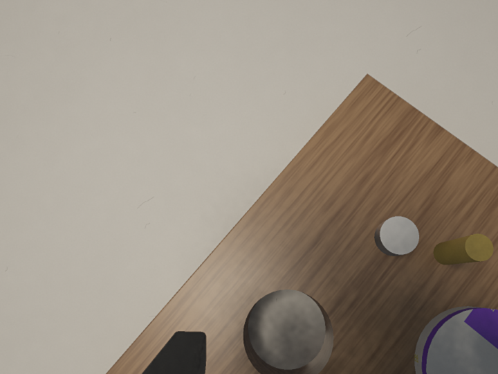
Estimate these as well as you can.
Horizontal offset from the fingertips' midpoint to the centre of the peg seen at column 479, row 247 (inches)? ~1.9 in
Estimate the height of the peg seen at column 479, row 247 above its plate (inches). ~1.1 in
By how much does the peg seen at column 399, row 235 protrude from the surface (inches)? ~0.4 in
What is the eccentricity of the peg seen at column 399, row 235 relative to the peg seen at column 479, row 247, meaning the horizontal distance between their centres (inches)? ~0.8 in
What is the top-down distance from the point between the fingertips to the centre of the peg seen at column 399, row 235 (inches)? ~1.5 in
